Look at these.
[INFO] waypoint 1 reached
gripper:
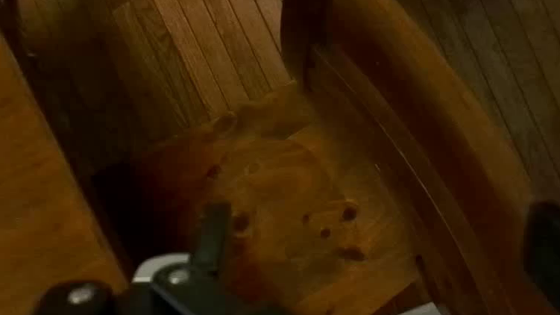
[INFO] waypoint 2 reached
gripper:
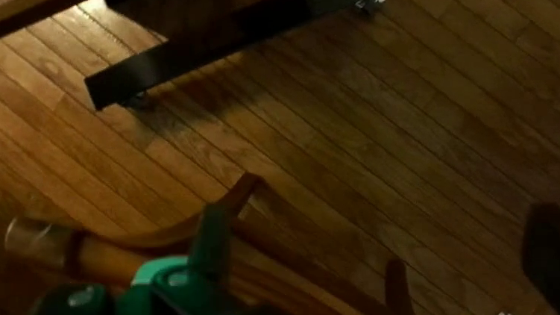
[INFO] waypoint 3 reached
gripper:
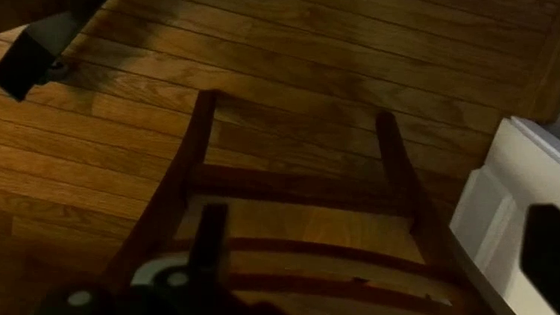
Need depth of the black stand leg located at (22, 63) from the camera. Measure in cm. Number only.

102

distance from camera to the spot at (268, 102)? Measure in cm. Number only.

119

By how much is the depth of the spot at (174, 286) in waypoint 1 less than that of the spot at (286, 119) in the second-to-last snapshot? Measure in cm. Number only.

116

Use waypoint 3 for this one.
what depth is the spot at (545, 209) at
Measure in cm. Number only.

15

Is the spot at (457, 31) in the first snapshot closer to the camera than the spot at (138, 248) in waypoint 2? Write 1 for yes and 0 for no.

0

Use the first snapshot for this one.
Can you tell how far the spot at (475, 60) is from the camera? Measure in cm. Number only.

129

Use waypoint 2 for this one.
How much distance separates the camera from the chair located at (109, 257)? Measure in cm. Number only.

30

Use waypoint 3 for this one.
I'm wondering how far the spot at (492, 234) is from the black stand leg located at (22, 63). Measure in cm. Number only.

97

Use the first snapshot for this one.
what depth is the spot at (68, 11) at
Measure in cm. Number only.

143

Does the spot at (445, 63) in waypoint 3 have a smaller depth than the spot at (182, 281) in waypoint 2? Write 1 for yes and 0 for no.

0

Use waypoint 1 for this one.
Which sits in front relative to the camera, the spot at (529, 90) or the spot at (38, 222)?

spot at (38, 222)

